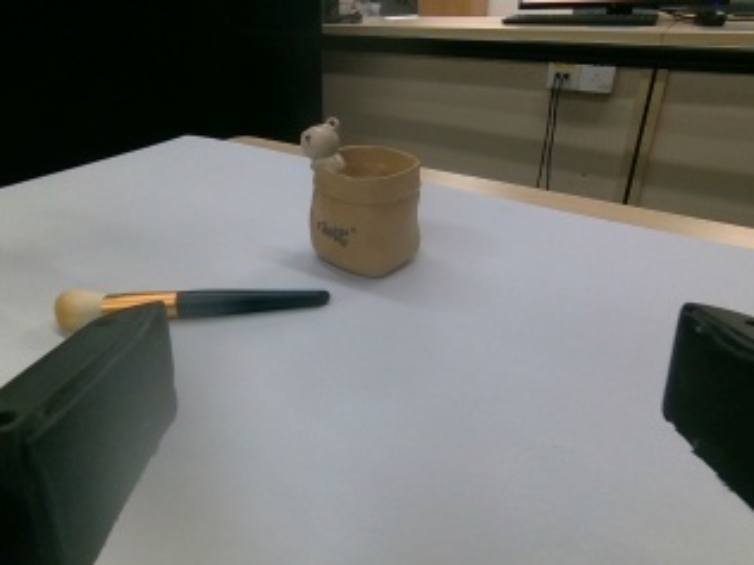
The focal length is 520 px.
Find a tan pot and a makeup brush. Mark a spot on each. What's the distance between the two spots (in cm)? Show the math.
Tan pot: at (363, 213), depth ≈ 35.0 cm
Makeup brush: at (82, 303), depth ≈ 31.9 cm
Offset across the image ≈ 18.4 cm
Depth offset = 35.0 - 31.9 = 3.1 cm
Total distance = sqrt(offset across the image^2 + depth offset^2) = sqrt(18.4^2 + 3.1^2) = 18.7 cm
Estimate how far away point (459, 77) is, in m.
1.577
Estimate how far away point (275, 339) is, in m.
0.314
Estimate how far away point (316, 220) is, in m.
0.381
